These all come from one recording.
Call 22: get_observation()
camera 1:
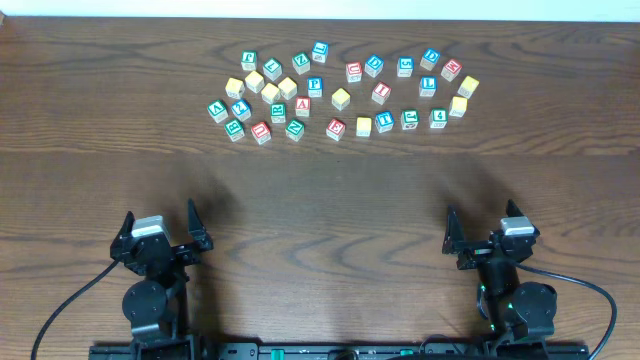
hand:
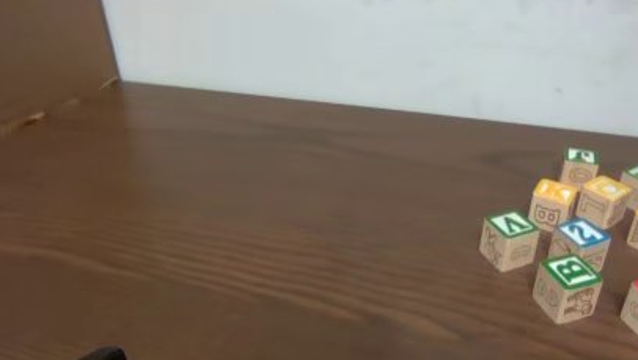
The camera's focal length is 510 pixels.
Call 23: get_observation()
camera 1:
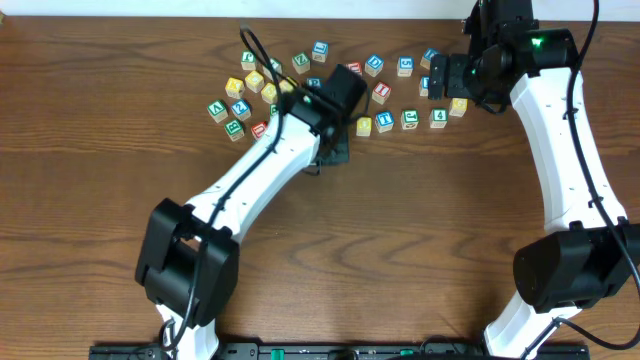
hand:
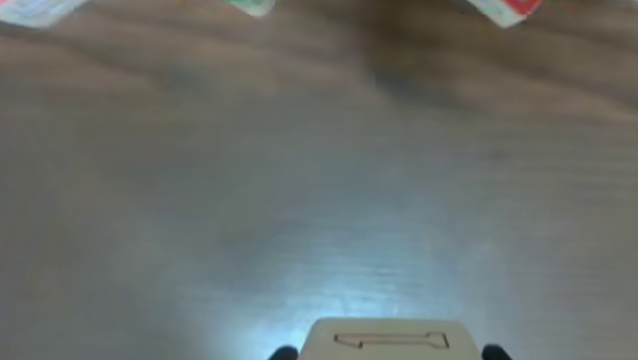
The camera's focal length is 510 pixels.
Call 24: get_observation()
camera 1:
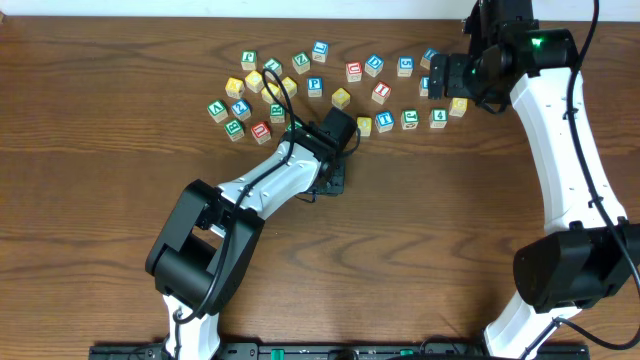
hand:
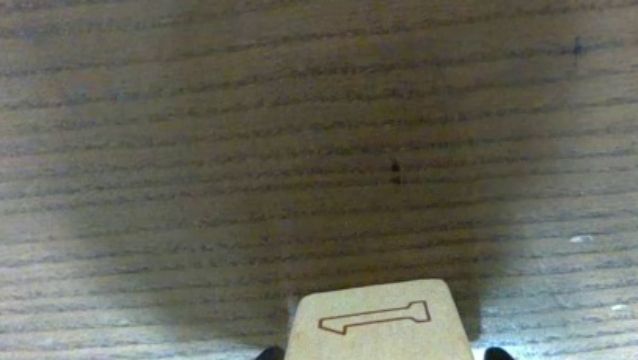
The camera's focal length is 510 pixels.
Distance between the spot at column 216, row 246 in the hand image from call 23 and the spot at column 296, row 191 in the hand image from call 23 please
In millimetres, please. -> 39 mm
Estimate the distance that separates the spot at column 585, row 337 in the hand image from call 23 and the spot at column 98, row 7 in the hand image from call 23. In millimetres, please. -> 227 mm
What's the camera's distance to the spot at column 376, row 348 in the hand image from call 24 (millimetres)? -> 77 mm
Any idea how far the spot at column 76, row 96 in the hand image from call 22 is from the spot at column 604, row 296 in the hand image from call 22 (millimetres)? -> 641 mm
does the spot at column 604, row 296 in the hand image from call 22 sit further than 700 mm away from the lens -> No
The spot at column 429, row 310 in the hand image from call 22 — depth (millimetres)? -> 328 mm
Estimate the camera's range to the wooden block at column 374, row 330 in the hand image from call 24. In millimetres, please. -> 82 mm
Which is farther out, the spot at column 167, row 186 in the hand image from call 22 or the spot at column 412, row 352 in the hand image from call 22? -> The spot at column 167, row 186 in the hand image from call 22
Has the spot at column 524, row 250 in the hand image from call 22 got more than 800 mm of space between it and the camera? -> No
